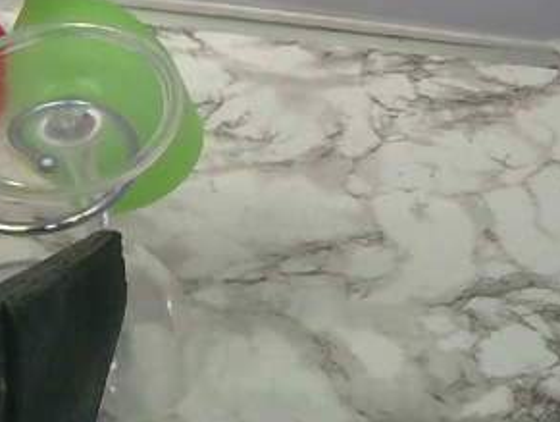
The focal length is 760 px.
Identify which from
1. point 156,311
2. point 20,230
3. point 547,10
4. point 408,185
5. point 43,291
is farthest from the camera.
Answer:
point 547,10

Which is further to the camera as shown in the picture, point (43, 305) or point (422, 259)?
point (422, 259)

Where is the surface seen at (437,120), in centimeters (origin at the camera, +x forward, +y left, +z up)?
(64.5, -13.7, 7.8)

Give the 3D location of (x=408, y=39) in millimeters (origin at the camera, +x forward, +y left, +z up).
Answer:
(690, -120, 160)

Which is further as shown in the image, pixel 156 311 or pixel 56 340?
pixel 156 311

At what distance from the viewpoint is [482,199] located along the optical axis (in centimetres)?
60.9

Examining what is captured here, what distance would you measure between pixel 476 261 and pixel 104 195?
0.415 m

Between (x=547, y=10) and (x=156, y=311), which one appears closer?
(x=156, y=311)

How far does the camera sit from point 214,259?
58.2 cm

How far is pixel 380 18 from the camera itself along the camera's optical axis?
69.6 cm

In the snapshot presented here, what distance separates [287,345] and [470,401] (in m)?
0.136

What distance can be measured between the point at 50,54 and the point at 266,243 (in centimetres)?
35.6

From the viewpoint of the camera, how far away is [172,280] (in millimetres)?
574

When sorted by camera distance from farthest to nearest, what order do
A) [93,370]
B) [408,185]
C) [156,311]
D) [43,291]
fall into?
[408,185] > [156,311] > [93,370] > [43,291]

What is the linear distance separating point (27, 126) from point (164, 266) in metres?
0.348

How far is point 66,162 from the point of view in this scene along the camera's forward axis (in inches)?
9.10

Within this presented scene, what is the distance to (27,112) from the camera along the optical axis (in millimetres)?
239

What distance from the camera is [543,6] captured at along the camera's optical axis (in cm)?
66.2

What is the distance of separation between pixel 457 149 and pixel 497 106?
6.3 centimetres

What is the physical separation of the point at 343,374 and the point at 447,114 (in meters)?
0.246

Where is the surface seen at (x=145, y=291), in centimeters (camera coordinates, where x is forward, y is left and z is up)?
(57.0, 9.5, -5.7)

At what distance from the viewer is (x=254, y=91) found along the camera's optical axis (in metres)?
0.654

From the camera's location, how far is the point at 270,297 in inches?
22.41
